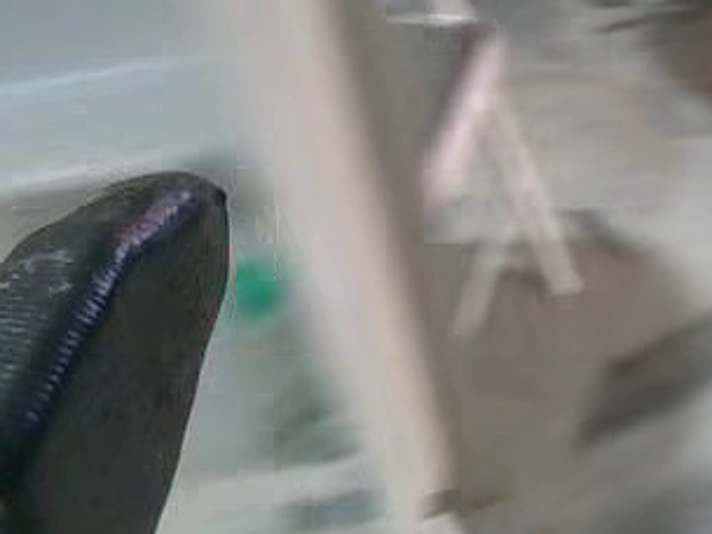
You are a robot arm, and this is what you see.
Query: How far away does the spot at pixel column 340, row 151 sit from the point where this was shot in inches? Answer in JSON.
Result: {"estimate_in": 17.2}
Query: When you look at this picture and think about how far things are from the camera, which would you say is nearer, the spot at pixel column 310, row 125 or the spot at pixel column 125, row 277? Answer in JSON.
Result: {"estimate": "spot at pixel column 125, row 277"}
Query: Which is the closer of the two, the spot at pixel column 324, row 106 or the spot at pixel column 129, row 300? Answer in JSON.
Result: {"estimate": "spot at pixel column 129, row 300"}
